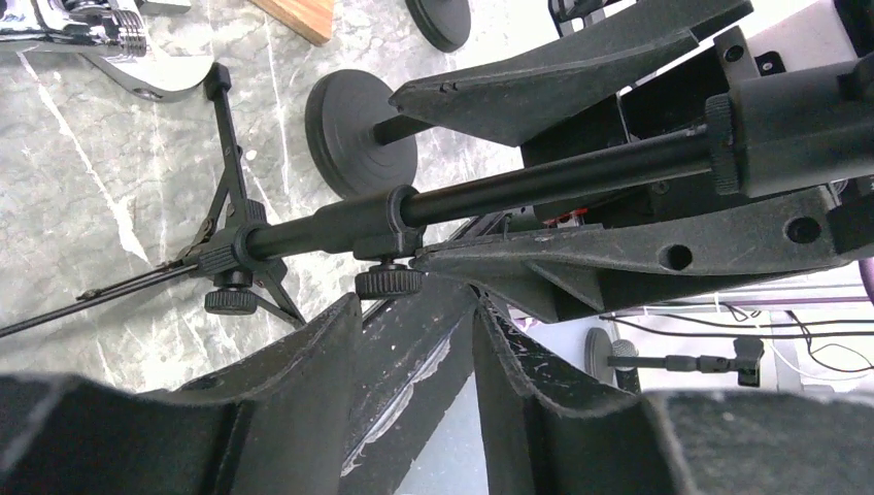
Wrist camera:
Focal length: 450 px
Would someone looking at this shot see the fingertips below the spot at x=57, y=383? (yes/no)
no
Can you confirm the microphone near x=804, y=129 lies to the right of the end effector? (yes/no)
yes
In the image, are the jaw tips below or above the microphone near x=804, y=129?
below
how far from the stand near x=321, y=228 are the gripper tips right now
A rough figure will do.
4 cm
